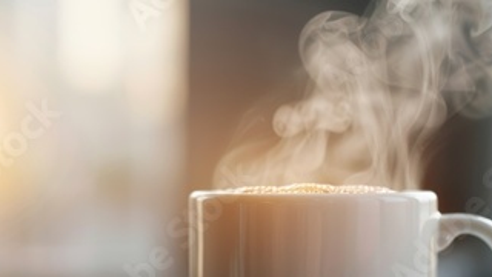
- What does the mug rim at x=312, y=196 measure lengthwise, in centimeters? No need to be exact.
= 9
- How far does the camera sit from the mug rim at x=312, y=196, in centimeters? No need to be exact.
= 50
